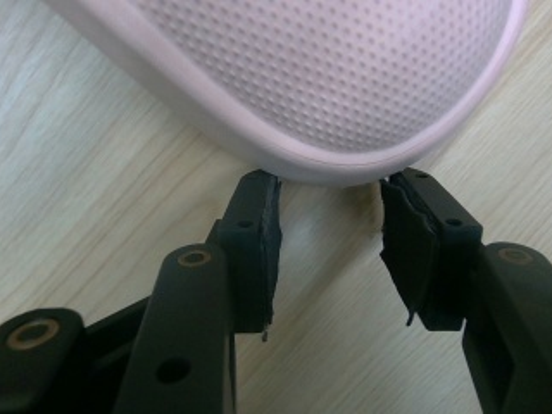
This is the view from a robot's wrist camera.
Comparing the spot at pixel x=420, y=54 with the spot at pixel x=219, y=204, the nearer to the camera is the spot at pixel x=420, y=54.
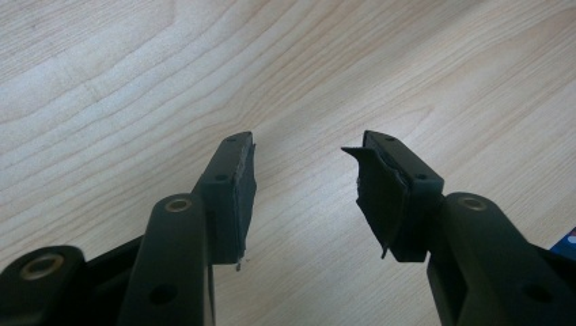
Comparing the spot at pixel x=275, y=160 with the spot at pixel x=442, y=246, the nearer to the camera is the spot at pixel x=442, y=246.
